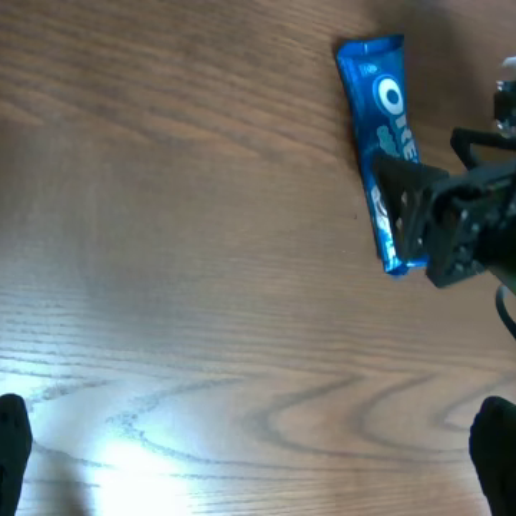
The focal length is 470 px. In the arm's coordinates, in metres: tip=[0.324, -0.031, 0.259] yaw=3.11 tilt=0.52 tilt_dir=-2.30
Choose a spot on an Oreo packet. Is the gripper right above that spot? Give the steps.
Oreo packet: at (369, 59)
Where the gripper would land: (121, 279)
Offset right in the picture ≈ 0.194 m
Offset up in the picture ≈ 0.177 m
Picture right, in the arm's axes = (cos(yaw), sin(yaw)) = (cos(3.11), sin(3.11)) = (-1.000, 0.032)
Picture up, in the arm's axes = (-sin(yaw), cos(yaw)) = (-0.032, -1.000)
Move = offset right × picture right + offset up × picture up = 0.194 × (-1.000, 0.032) + 0.177 × (-0.032, -1.000) = (-0.200, -0.171) m
Target = tip + move = (0.324, -0.031) + (-0.200, -0.171) = (0.124, -0.202) m
Distance to move = √((-0.200)² + (-0.171)²) = 0.263 m
Lined up (within 0.02 m)? 0.263 ≥ 0.02, so no
